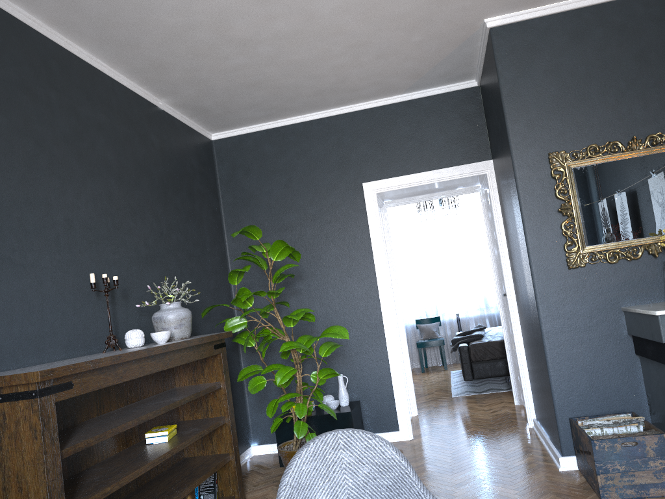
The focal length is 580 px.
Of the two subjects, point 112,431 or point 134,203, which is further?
point 134,203

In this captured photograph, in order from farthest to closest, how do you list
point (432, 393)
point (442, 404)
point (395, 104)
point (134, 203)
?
point (432, 393), point (442, 404), point (395, 104), point (134, 203)

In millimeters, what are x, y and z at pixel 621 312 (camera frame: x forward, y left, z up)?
(3661, -1835, -340)

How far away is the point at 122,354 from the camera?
8.55 feet

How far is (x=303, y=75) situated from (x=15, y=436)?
126 inches

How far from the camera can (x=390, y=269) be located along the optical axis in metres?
5.99

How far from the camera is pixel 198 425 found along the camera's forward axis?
3645mm

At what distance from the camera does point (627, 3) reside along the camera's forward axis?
3744 millimetres

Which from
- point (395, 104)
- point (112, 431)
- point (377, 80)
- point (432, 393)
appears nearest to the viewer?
point (112, 431)

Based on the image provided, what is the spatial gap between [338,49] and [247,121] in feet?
4.86

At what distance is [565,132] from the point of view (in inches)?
149

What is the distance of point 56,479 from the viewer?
2140 millimetres

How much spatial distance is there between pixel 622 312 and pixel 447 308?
5.75m

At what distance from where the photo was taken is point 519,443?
14.4 feet

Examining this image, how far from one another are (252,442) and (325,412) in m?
0.99

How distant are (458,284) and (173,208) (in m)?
6.03

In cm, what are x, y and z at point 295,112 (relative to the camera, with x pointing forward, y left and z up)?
(519, 34, 131)

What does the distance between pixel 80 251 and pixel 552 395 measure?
3.01 metres

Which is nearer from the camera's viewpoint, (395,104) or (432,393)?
(395,104)

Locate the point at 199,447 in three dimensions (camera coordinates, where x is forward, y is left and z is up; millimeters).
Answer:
(3887, 901, -1273)

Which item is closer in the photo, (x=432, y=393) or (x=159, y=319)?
(x=159, y=319)

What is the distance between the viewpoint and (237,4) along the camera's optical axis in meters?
3.26

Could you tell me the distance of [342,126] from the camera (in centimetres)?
524
